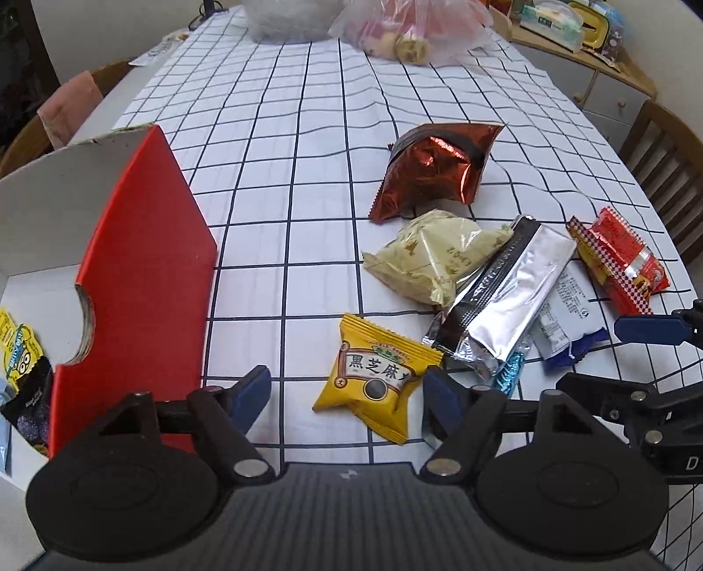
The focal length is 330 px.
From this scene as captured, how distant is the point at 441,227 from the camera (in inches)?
6.60

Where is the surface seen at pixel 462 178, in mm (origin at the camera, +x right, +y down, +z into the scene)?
(69, -69, 181)

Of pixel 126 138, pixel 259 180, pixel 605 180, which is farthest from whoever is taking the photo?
pixel 605 180

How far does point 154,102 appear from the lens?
1.127 feet

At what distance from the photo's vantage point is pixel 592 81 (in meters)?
0.525

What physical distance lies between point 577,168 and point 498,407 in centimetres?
33.3

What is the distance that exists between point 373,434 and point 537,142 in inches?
13.40

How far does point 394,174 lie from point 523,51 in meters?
0.628

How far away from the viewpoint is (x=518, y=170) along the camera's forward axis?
10.38 inches

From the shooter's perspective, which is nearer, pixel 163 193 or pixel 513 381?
pixel 163 193

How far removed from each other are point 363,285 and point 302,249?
4.9cm

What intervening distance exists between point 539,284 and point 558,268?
2.0 centimetres

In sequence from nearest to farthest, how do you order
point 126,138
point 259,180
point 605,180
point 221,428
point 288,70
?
point 221,428
point 126,138
point 259,180
point 605,180
point 288,70

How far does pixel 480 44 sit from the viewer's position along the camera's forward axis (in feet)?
1.116

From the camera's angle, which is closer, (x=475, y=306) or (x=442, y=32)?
(x=475, y=306)

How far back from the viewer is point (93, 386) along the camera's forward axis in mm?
83

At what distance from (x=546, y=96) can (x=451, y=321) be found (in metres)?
0.443

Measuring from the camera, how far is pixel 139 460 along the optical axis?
53 millimetres

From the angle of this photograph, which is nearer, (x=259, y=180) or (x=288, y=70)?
(x=259, y=180)

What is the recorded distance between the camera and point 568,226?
0.208m

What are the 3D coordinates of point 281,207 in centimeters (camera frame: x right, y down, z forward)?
(-5.0, -6.4, 23.9)

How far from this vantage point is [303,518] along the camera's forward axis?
4.6 cm

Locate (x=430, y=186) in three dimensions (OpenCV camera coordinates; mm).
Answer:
(52, -67, 197)
